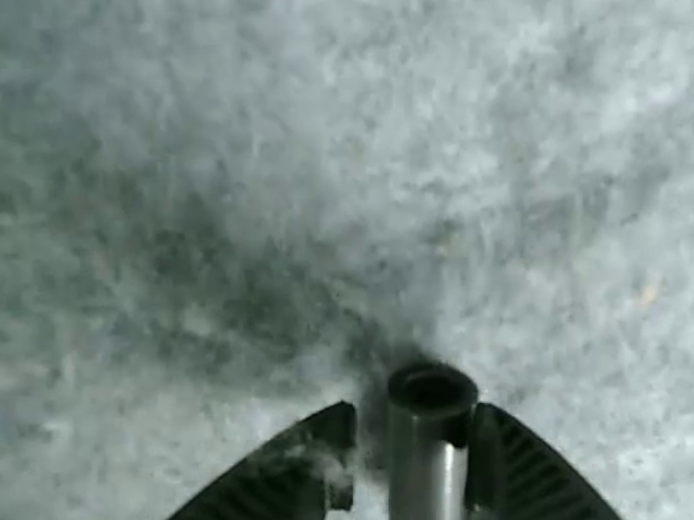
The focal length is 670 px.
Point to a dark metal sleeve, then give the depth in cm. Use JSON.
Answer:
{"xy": [432, 454], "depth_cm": 11.2}

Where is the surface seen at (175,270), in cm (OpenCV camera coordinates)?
(-3.2, 0.2, 12.9)

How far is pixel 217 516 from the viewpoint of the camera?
3.74 inches

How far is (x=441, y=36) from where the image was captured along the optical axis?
0.109 m

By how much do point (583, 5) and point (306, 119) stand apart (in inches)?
1.90

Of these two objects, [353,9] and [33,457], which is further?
[33,457]

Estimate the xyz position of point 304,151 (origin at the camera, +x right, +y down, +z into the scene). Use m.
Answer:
(-0.007, -0.019, 0.118)

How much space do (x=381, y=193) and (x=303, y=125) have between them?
0.018m

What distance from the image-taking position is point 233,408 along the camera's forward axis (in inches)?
5.50

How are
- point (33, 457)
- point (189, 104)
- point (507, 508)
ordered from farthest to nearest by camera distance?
point (33, 457), point (189, 104), point (507, 508)

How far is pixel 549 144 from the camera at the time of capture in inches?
4.50

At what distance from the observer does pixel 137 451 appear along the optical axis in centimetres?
14.5

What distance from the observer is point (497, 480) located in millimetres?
101

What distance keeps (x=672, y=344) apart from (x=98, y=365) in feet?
0.375

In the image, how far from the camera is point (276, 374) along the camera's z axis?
0.446 ft

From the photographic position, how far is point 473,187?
118 millimetres

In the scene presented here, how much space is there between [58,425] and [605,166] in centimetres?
12.0

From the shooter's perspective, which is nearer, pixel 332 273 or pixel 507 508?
pixel 507 508
